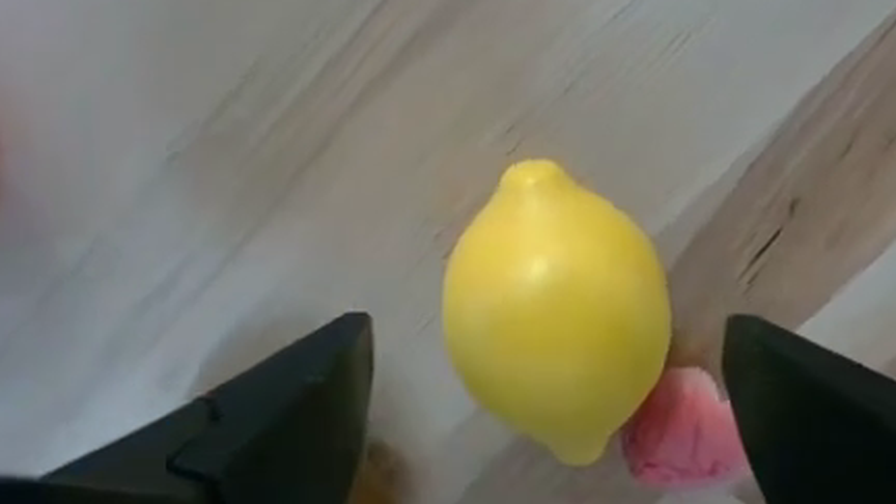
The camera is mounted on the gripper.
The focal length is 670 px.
| the yellow lemon width across | 2 inches |
